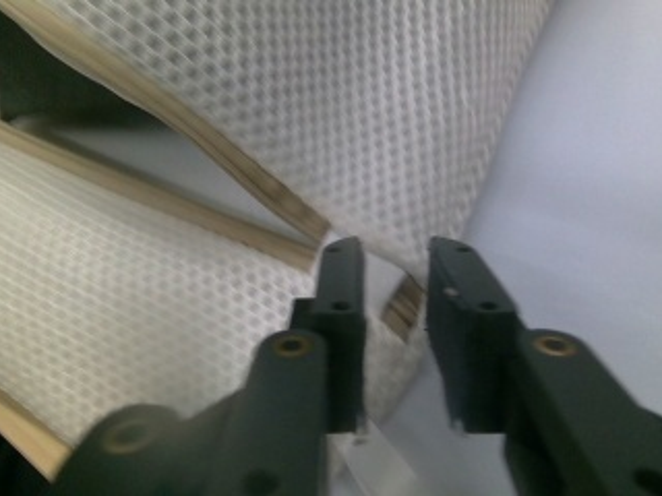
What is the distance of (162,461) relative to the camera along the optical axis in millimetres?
54

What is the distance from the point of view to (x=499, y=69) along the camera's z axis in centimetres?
13.0

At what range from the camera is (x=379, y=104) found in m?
0.108

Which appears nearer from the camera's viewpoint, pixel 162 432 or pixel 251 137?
pixel 162 432

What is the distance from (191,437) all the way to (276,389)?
12 mm

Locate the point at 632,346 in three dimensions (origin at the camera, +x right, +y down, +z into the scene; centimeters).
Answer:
(8.2, 2.7, 11.8)

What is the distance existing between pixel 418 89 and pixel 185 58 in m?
0.054

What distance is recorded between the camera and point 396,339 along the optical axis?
0.106m

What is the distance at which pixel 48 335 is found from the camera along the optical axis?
131 millimetres

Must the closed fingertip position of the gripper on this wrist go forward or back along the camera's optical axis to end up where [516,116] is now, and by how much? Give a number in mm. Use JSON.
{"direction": "forward", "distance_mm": 47}

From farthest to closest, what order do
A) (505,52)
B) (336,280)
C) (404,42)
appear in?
(505,52), (404,42), (336,280)

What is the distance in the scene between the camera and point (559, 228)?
13.6cm

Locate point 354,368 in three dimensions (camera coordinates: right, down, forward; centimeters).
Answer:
(0.4, 2.0, 7.5)

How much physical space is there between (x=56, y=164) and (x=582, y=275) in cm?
19.0

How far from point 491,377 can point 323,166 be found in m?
0.061

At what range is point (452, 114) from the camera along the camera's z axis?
0.375ft

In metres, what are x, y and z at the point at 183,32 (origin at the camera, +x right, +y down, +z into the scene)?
(-0.030, -0.044, 0.092)

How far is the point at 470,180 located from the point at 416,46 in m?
0.044

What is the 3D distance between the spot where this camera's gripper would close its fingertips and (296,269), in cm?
2.9

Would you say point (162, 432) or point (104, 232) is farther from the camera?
point (104, 232)

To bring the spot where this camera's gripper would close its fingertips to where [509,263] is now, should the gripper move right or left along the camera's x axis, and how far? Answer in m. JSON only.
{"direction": "right", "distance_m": 0.041}

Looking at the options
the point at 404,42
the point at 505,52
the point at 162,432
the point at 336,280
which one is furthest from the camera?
the point at 505,52

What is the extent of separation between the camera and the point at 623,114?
0.149 meters

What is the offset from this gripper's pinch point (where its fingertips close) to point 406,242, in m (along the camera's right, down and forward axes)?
(0.004, -0.008, 0.001)

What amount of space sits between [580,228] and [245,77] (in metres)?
0.106

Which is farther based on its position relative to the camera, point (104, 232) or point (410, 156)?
point (104, 232)

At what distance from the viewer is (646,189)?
0.134 metres
